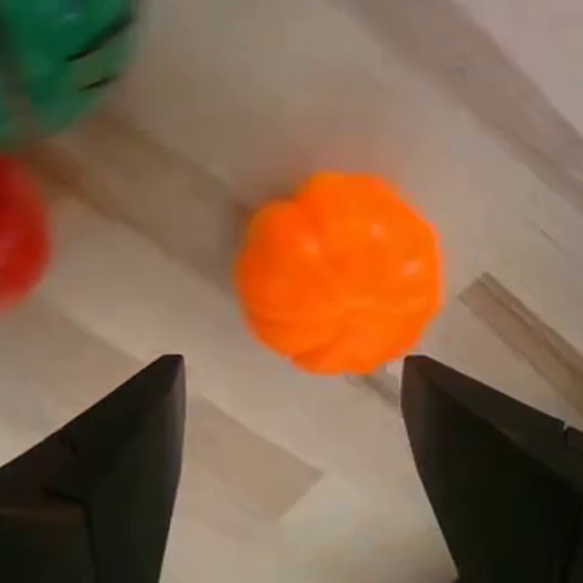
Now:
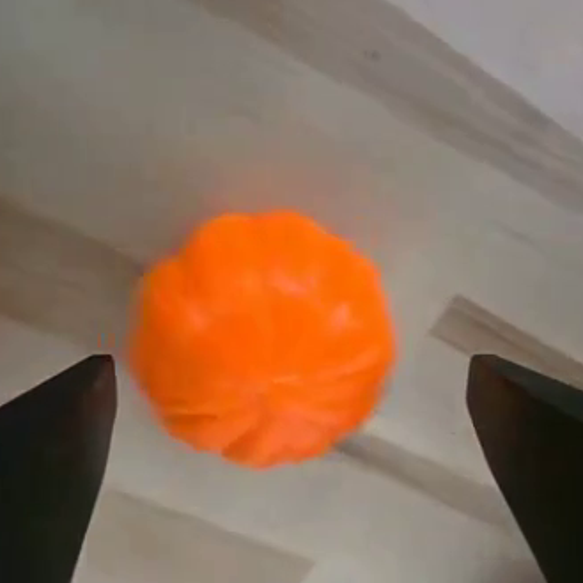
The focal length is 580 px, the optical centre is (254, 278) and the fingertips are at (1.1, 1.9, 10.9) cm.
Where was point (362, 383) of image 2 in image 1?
[413, 322]
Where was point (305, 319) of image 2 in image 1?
[386, 262]
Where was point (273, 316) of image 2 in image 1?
[363, 255]
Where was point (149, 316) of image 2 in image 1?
[262, 241]
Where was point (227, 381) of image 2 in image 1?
[322, 299]
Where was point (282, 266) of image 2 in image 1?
[374, 218]
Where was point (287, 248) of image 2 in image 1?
[378, 206]
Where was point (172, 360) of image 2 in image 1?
[278, 277]
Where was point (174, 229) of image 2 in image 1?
[278, 180]
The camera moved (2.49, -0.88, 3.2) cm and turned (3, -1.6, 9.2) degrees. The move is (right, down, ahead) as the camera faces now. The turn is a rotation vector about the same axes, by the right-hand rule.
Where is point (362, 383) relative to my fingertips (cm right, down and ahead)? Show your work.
In image 1: (413, 322)
Lens distortion: small
Without the rotation = (413, 322) rotated by (-3, 1.6, -9.2) degrees = (439, 325)
Disparity in x = 439 - 362 = 77 px
Pixels from centre = 439 - 254 = 185 px
Depth = (focal length * move right - pixels from centre * move ahead) / disparity = (580 * 2.49 - 185 * 3.2) / 77 = (1444.2 - 592) / 77 = 852.2 / 77 = 11.1 cm
Right of the camera = (x - centre x) * depth / focal length = (362 - 254) * 11.1 / 580 = 2.1 cm
Down from the camera = (y - centre y) * depth / focal length = (383 - 278) * 11.1 / 580 = 2.0 cm
From the fingertips = (right, down, depth) - fingertips = (2.1, 2.0, 11.1) - (1.1, 1.9, 10.9) = (1.0, 0.1, 0.2) cm
Between the fingers? yes
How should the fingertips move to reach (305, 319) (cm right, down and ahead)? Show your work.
In image 1: (386, 262)
Lens distortion: small
Without the rotation = (386, 262) rotated by (-3, 1.6, -9.2) degrees = (401, 270)
Disparity in x = 401 - 305 = 96 px
Pixels from centre = 401 - 254 = 147 px
Depth = (focal length * move right - pixels from centre * move ahead) / disparity = (580 * 2.49 - 147 * 3.2) / 96 = (1444.2 - 470.4) / 96 = 973.8 / 96 = 10.1 cm
Right of the camera = (x - centre x) * depth / focal length = (305 - 254) * 10.1 / 580 = 0.9 cm
Down from the camera = (y - centre y) * depth / focal length = (319 - 278) * 10.1 / 580 = 0.7 cm
From the fingertips = (right, down, depth) - fingertips = (0.9, 0.7, 10.1) - (1.1, 1.9, 10.9) = (-0.2, -1.2, -0.8) cm
Between the fingers? maybe
